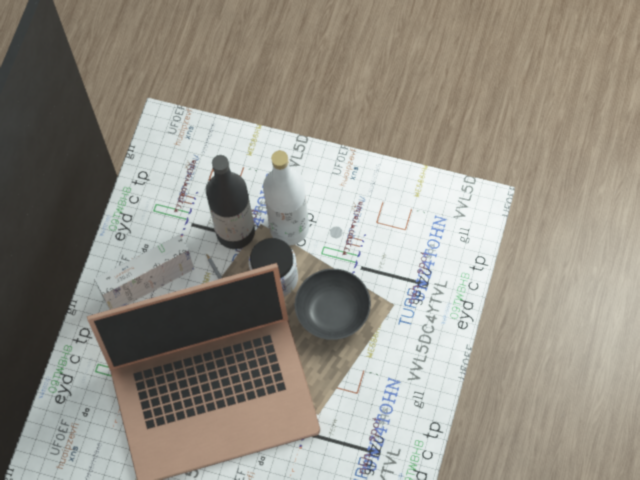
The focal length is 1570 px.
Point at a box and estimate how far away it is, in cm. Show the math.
Location: (145, 273)
Edge pixels: (102, 296), (188, 251)
Apparent size = √((188 - 102)² + (296 - 251)²) = 97 px
True size ≈ 17.7 cm
Distance from the camera = focal length × true size / apparent size = 1570 × 17.7 / 97 = 286.5 cm
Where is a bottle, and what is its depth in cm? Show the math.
Location: (229, 206)
Edge pixels: (209, 206), (248, 197)
Apparent size = √((248 - 209)² + (206 - 197)²) = 40 px
True size ≈ 7.4 cm
Distance from the camera = focal length × true size / apparent size = 1570 × 7.4 / 40 = 290.4 cm
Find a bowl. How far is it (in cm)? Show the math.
Location: (332, 303)
Edge pixels: (295, 304), (370, 304)
Apparent size = 370 - 295 = 75 px
True size ≈ 13.9 cm
Distance from the camera = focal length × true size / apparent size = 1570 × 13.9 / 75 = 291.0 cm
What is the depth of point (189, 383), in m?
2.877
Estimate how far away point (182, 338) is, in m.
2.866
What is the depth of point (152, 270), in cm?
288.6
